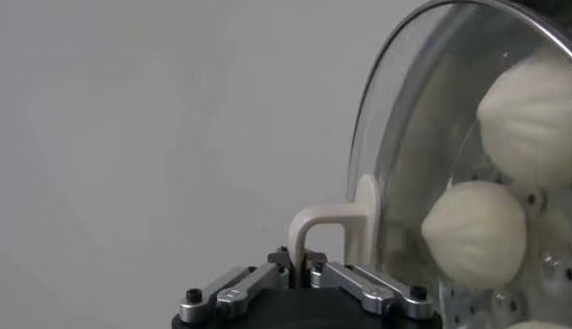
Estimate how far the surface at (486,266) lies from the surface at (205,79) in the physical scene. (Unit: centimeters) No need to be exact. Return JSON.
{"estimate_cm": 43}
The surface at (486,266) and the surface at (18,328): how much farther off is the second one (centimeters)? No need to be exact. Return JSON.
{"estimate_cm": 28}
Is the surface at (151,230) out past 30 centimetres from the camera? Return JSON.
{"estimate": true}
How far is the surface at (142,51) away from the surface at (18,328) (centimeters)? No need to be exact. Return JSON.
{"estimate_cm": 47}
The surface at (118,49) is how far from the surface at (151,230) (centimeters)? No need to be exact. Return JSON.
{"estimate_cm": 27}
